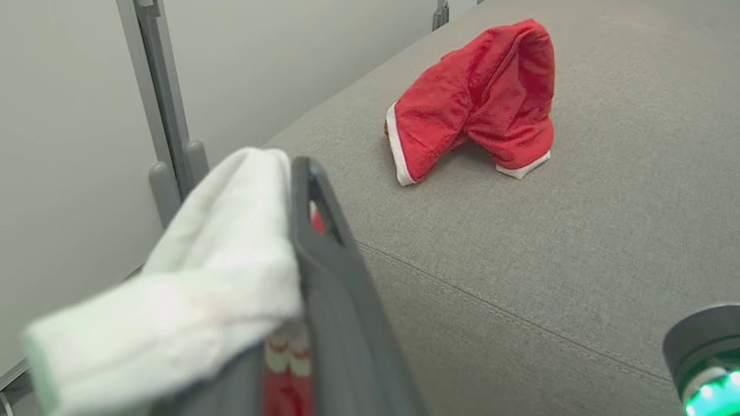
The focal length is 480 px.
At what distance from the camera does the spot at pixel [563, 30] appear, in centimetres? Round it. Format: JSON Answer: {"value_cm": 84}
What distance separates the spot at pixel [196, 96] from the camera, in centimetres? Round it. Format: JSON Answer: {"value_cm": 77}
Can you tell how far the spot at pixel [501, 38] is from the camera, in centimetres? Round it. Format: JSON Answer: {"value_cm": 46}
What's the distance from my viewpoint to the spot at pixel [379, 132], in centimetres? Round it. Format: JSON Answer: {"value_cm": 58}
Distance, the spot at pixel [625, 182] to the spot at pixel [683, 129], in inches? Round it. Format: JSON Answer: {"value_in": 6}
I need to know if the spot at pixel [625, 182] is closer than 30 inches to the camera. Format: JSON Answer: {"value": true}
